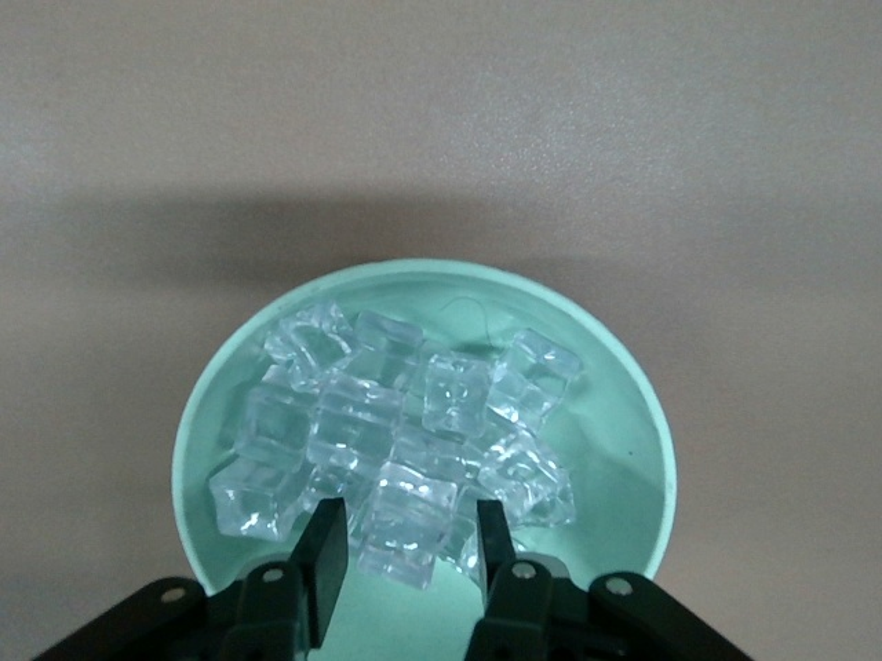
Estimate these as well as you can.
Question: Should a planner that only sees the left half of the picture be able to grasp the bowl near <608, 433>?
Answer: no

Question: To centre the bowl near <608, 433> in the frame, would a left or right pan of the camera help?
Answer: right

